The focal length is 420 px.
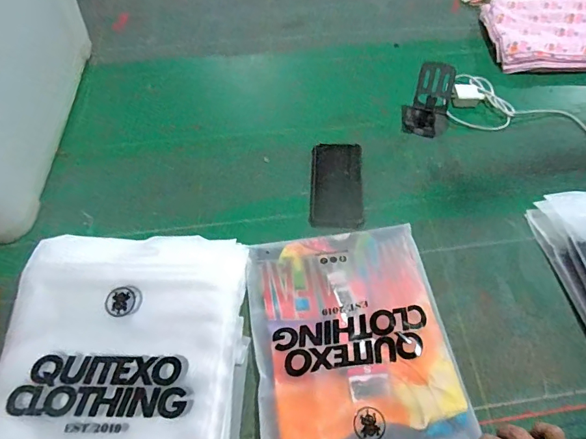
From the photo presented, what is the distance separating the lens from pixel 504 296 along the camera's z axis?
559mm

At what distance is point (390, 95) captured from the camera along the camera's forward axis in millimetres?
797

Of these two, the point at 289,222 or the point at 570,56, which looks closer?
the point at 289,222

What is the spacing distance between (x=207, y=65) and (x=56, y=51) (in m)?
0.252

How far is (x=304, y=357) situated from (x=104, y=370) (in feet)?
0.771

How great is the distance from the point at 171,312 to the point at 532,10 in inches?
37.45

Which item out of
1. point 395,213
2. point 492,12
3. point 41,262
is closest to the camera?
point 41,262

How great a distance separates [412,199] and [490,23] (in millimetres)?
506

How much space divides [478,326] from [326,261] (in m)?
0.219

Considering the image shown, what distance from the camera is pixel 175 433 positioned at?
480mm

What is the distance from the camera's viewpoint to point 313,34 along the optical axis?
3.036ft

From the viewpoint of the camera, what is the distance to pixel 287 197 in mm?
679

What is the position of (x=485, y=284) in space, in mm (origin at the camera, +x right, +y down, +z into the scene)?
(268, 90, 571)

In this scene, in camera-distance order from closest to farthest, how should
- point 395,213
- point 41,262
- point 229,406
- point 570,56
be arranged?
1. point 229,406
2. point 41,262
3. point 395,213
4. point 570,56

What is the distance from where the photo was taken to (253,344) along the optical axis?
539mm

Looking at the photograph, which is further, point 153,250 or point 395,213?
point 395,213

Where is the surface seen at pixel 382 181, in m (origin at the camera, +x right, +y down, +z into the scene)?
(0.145, -0.061, 0.675)

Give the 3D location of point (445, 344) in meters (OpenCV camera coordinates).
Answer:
(0.190, 0.156, 0.513)

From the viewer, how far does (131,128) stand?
752mm

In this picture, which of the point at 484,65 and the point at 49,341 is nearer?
the point at 49,341

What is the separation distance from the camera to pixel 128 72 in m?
0.843

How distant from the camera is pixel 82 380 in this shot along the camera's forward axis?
0.519 meters

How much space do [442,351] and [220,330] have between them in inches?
10.72
